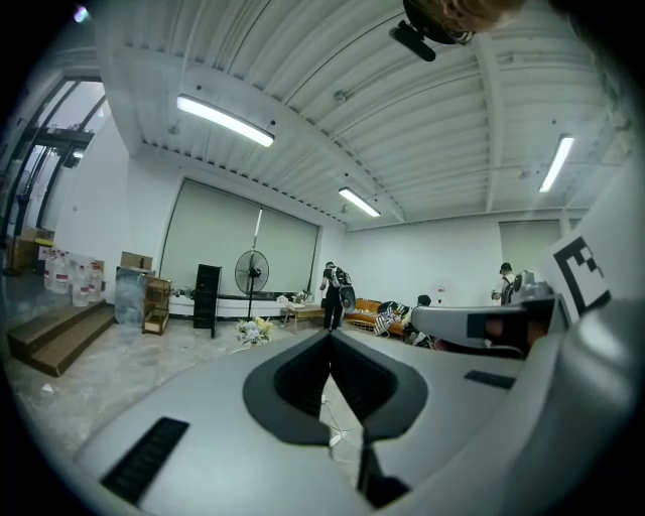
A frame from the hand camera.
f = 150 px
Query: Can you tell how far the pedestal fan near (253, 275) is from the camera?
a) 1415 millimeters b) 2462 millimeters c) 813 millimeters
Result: b
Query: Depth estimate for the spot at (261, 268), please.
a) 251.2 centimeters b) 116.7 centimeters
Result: a
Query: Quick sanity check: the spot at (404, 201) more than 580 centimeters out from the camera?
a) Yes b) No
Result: b
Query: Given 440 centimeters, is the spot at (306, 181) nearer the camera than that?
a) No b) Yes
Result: b
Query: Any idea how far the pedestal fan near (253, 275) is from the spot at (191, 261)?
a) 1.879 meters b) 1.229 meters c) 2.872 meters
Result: b
